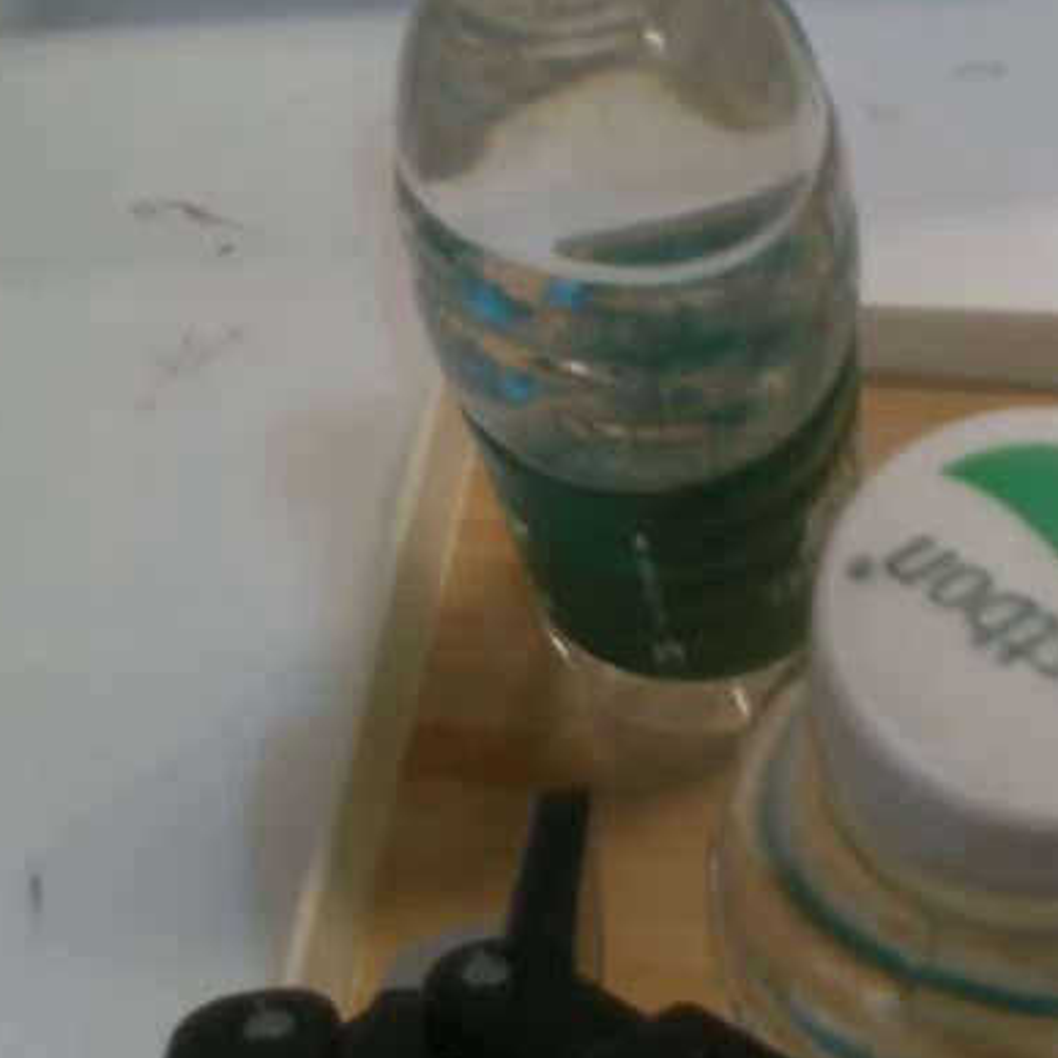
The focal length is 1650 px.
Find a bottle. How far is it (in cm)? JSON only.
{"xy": [624, 200], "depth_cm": 18.6}
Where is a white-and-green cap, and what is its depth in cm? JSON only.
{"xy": [1056, 630], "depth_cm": 10.5}
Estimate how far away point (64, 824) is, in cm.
32.0
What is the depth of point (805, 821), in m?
0.131
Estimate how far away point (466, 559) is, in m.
0.334
